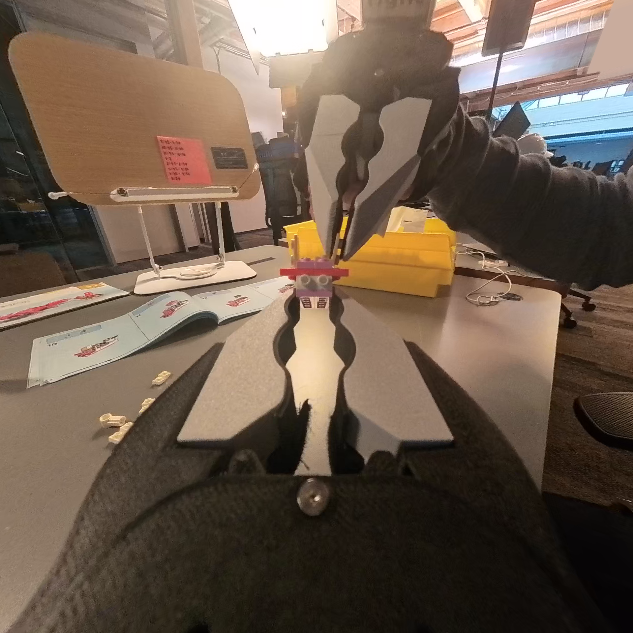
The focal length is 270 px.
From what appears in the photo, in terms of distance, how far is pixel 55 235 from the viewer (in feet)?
10.385

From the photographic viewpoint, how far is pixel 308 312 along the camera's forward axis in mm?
393

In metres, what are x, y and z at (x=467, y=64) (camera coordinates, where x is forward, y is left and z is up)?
(4.332, -2.465, 4.111)

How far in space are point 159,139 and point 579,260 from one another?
0.628 meters

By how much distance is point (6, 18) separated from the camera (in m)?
2.406

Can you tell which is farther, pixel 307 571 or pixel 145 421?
pixel 145 421

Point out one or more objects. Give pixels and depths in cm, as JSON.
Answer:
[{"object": "grey table", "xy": [445, 342], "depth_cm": 30.9}]

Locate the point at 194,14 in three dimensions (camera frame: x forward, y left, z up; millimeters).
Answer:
(2293, 1055, 2612)

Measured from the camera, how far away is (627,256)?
241mm

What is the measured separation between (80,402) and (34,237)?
429.7 centimetres

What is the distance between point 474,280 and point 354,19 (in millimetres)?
5740

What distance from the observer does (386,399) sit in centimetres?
7.4

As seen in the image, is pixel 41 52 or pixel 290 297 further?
pixel 41 52

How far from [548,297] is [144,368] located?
573mm

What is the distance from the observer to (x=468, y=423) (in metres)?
0.068

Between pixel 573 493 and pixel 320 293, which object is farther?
pixel 573 493

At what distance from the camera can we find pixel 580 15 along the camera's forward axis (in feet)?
11.465

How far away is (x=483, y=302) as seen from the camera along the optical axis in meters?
0.408
